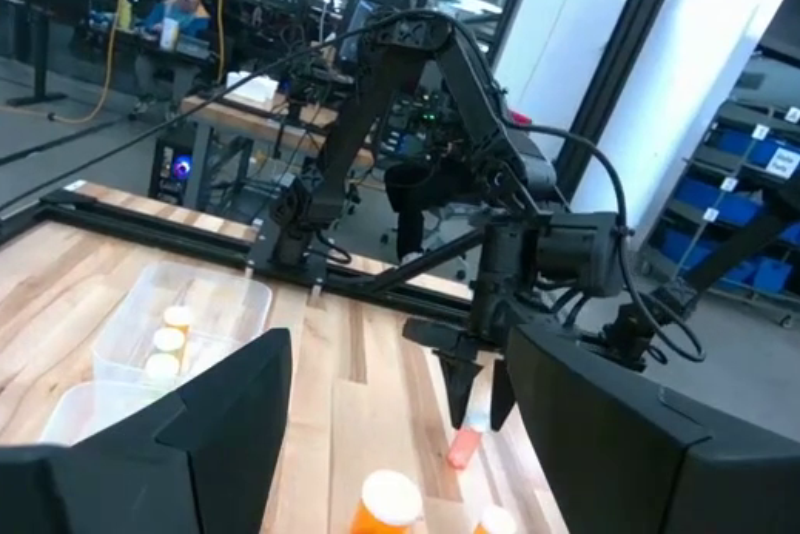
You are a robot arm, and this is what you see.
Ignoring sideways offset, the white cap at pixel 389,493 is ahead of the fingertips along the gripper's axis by 20.2cm.
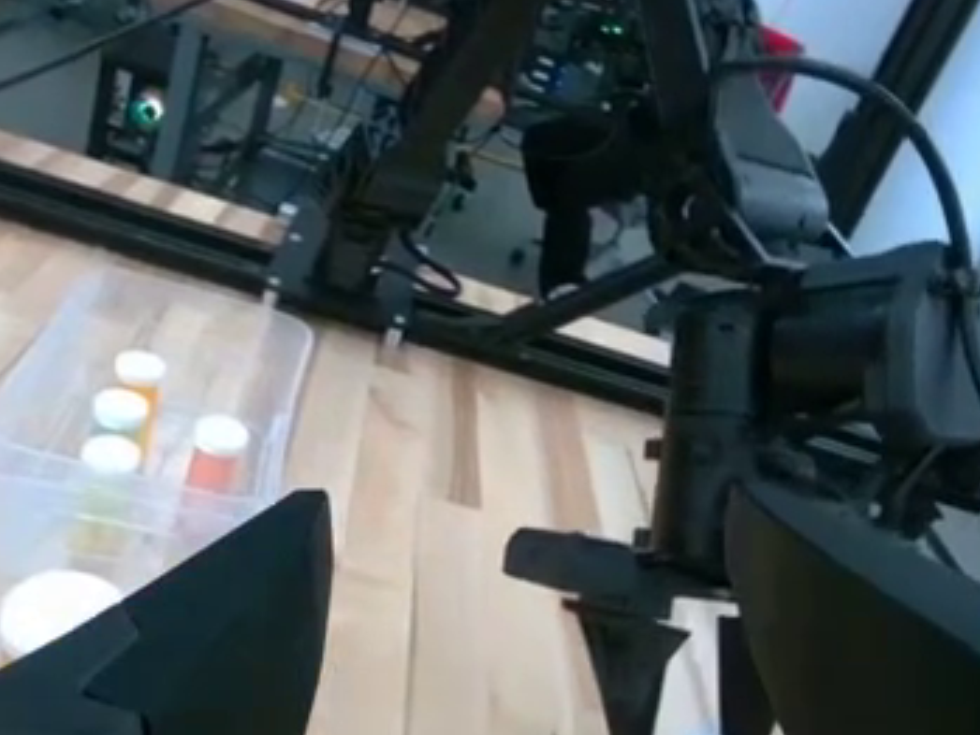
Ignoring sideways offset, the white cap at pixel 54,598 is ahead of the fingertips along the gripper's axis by 19.0cm.
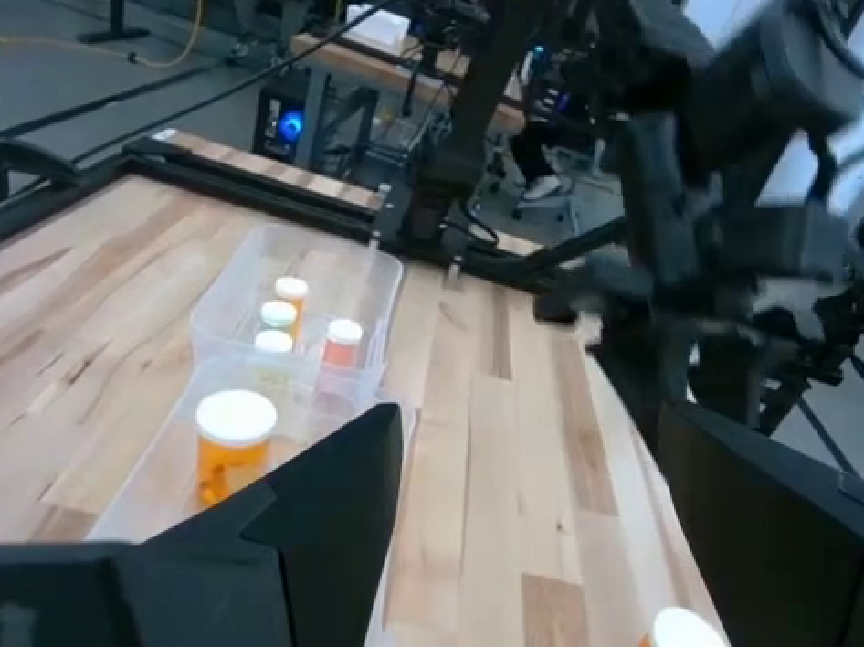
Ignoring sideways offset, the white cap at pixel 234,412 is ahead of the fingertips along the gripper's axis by 21.9cm.
